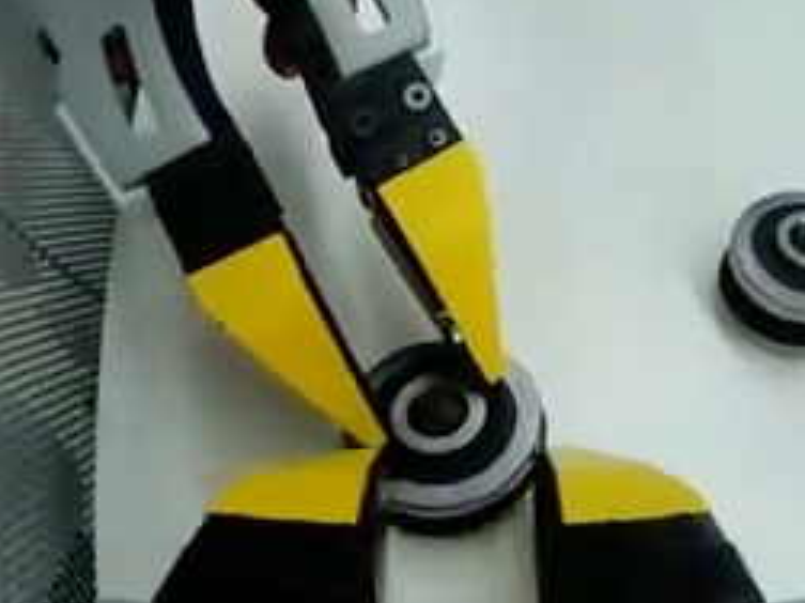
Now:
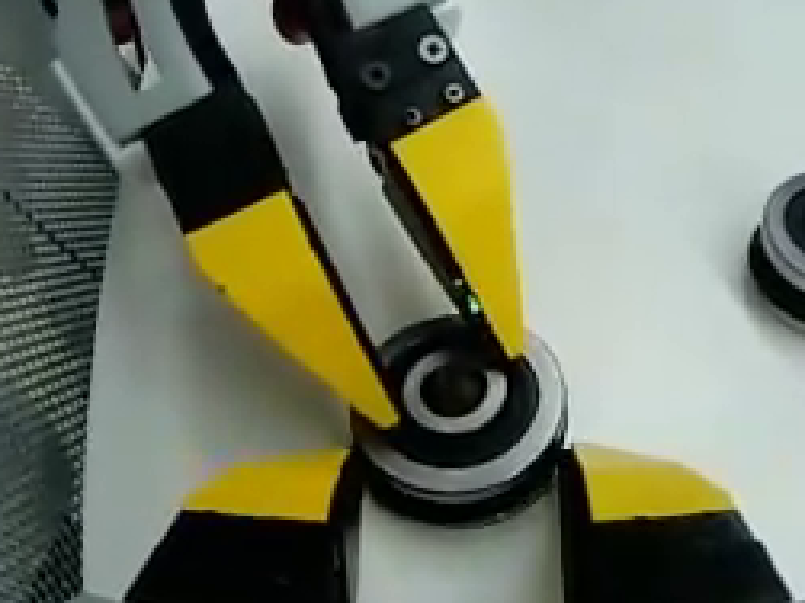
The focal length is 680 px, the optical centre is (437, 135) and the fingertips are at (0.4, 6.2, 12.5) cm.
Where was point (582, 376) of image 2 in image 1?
[558, 388]
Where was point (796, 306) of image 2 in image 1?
[763, 324]
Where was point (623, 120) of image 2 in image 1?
[600, 138]
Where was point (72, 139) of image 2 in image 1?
[65, 161]
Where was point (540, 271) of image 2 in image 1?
[519, 290]
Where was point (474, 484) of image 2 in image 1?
[457, 499]
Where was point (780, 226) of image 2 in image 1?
[748, 248]
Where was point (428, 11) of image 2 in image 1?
[412, 58]
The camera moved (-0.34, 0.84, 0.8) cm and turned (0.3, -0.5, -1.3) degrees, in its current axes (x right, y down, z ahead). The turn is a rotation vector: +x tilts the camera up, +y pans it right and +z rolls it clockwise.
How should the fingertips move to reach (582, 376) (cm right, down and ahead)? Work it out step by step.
Match in image 1: (558, 388)
Lens distortion: large, but it has little effect on this depth
With the camera's turn undone = (558, 388) rotated by (-0.3, 0.5, 1.3) degrees = (559, 395)
Parallax in x = 559 − 582 = -23 px
Pixels from centre = 559 − 437 = 122 px
Depth = (focal length × move right − pixels from centre × move ahead) / parallax = (680 × (-0.34) − 122 × 0.8) / (-23) = (-231.2 − 97.6) / (-23) = -328.8 / (-23) = 14.3 cm
Right of the camera ≈ 3.2 cm
Down from the camera ≈ 5.4 cm
Offset = (right, down, depth) − fingertips = (3.2, 5.4, 14.3) − (0.4, 6.2, 12.5) = (2.8, -0.8, 1.8) cm
If I closed now, would that point be between the fingertips? no
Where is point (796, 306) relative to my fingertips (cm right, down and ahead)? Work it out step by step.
Match in image 1: (763, 324)
Lens distortion: too large to triangulate
Depth ≈ 13.5 cm
Right of the camera ≈ 8.1 cm
Down from the camera ≈ 3.9 cm
Offset = (right, down, depth) − fingertips = (8.1, 3.9, 13.5) − (0.4, 6.2, 12.5) = (7.7, -2.3, 1.0) cm
If I closed now, would that point be between the fingertips? no
